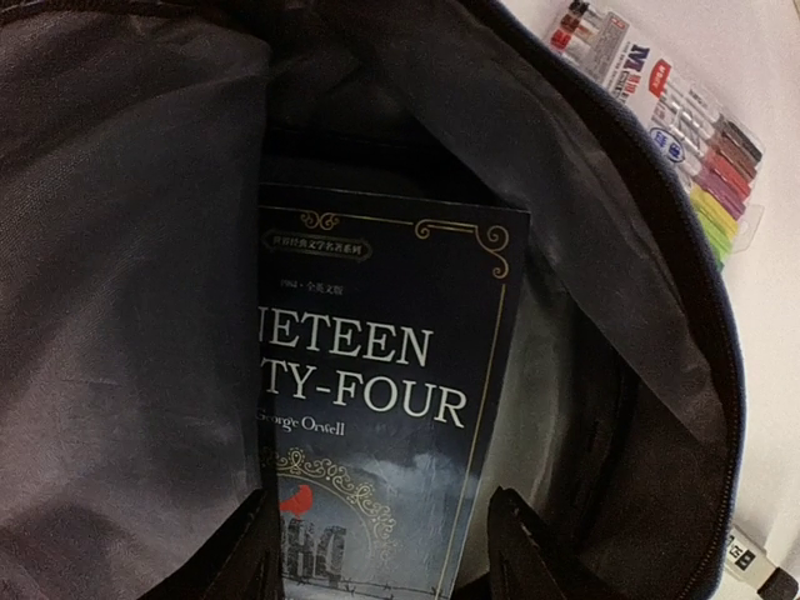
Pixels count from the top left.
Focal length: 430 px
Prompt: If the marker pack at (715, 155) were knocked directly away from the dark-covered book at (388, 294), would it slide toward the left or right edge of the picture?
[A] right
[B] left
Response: [A] right

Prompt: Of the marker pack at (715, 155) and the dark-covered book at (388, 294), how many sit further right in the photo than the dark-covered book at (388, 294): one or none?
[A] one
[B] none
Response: [A] one

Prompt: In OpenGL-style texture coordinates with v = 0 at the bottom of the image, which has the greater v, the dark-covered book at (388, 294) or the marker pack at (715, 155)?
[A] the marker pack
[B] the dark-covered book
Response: [A] the marker pack

